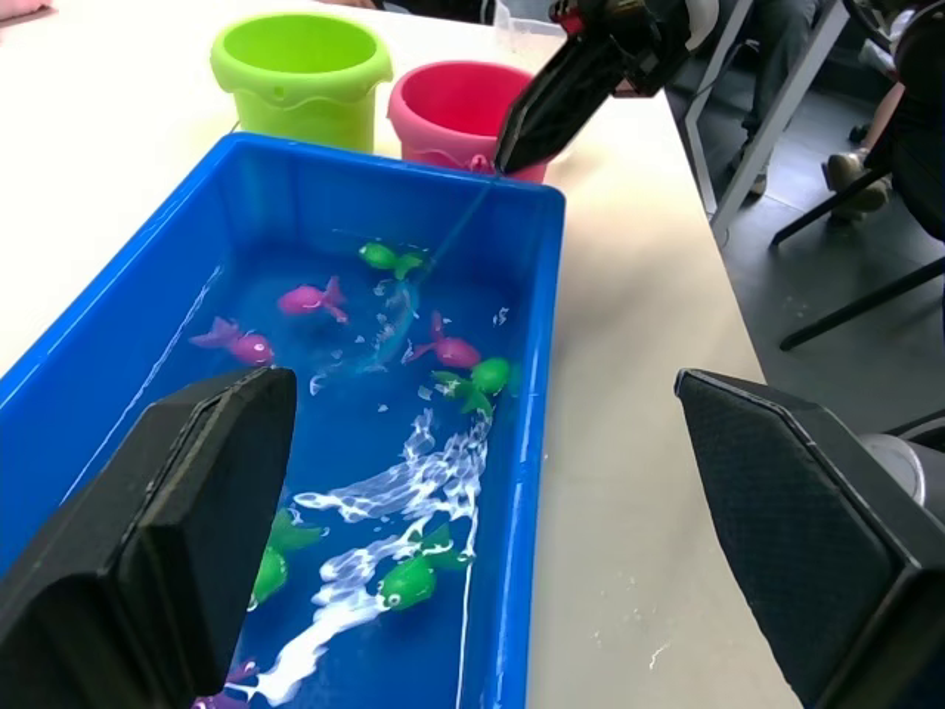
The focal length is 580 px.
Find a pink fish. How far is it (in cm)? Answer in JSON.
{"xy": [251, 347], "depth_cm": 28.5}
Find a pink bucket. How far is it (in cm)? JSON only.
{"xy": [448, 107], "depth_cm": 37.7}
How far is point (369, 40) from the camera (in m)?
0.39
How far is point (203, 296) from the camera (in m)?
0.29
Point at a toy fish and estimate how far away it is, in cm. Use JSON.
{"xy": [306, 299], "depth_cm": 30.2}
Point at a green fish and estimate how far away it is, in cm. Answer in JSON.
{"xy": [287, 538], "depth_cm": 22.0}
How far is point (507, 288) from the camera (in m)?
0.32
